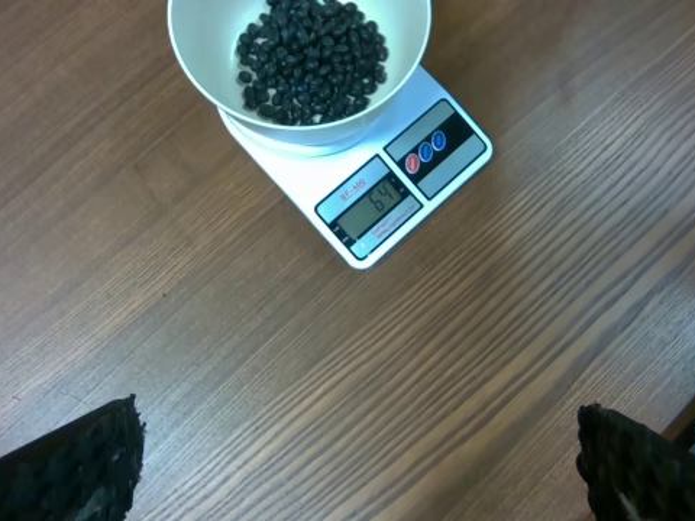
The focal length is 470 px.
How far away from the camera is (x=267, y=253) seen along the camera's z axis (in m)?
0.378

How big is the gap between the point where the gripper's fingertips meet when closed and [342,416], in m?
0.275

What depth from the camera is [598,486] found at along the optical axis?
90 mm

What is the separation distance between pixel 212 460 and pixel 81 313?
0.499 feet

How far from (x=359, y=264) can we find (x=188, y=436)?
18.2 centimetres

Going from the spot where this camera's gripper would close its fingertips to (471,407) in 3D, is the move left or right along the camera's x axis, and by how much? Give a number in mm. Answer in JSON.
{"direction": "right", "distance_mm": 92}

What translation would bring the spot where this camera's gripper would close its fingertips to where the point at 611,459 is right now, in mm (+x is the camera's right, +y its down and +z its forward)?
(46, 4, -10)

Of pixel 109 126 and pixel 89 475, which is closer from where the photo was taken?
pixel 89 475

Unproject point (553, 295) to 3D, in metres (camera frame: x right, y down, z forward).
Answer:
(0.166, 0.029, 0.370)

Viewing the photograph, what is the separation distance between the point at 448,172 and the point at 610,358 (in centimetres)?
19.6

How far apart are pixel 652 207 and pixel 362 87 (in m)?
0.261

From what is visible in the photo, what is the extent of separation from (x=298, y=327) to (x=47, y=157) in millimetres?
250

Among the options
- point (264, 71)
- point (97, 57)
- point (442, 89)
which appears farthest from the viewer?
point (97, 57)

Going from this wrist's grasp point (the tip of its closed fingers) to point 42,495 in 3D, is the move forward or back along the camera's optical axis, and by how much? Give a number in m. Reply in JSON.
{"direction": "back", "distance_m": 0.025}

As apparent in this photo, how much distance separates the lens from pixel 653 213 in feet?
1.248

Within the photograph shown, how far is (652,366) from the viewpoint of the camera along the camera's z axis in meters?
0.360

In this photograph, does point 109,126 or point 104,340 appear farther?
point 109,126

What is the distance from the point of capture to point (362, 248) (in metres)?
0.359

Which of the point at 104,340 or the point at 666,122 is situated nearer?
the point at 104,340

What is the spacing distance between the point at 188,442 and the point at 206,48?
0.937 feet

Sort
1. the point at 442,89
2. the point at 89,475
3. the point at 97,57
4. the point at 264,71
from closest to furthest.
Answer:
the point at 89,475, the point at 264,71, the point at 442,89, the point at 97,57

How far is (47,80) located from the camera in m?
0.405

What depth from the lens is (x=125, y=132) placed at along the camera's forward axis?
396 mm

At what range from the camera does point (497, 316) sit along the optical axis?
0.368m

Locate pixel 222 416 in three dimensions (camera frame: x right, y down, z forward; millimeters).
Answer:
(-94, 117, 358)

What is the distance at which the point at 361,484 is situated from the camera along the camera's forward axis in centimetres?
34.9

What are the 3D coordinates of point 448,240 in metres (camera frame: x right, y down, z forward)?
(0.082, -0.016, 0.378)
